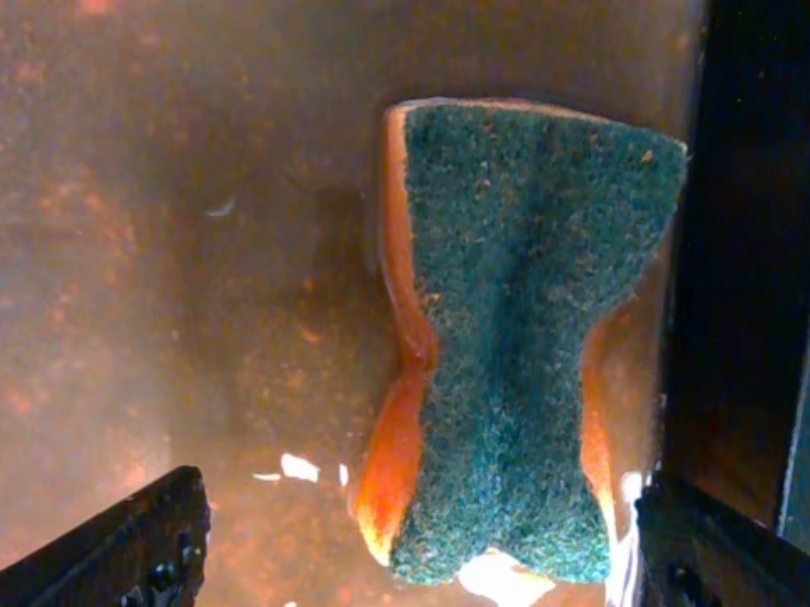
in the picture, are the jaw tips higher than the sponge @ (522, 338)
no
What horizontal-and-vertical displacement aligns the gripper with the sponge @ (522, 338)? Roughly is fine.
2 cm right; 3 cm up
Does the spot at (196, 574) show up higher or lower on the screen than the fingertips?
lower
